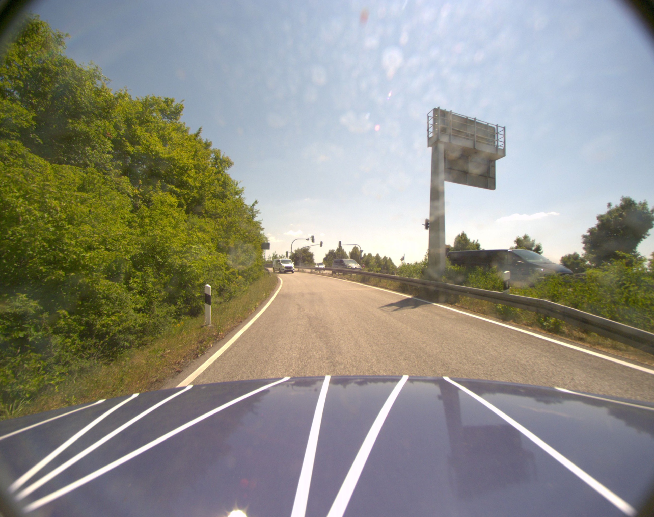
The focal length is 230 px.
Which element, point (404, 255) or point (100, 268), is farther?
point (404, 255)

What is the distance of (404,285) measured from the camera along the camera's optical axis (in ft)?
35.2

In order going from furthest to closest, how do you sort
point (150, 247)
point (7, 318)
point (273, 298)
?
point (273, 298) > point (150, 247) > point (7, 318)

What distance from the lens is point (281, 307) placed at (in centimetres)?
846

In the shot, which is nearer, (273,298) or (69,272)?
(69,272)

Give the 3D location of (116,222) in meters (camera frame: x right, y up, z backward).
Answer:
(-4.04, 0.73, -4.38)

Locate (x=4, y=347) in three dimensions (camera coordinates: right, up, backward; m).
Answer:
(-3.97, -1.06, -2.82)

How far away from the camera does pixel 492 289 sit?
7373 millimetres

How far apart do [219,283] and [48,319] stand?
17.0ft

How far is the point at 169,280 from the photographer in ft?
19.5

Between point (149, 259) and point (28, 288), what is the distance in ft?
9.41

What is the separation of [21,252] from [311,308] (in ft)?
20.8

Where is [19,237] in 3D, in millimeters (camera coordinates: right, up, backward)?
(-4320, 334, -3212)

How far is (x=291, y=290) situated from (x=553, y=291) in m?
10.9

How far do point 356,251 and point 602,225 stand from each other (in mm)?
54937

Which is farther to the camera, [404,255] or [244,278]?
[404,255]

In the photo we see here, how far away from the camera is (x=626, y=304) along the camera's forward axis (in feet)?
14.4

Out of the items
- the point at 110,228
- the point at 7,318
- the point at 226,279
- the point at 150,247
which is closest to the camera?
the point at 7,318

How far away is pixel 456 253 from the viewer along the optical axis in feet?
144

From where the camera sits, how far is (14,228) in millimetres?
3267

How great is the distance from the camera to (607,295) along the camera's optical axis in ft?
15.8

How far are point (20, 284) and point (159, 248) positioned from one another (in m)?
2.50

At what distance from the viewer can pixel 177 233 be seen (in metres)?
7.04
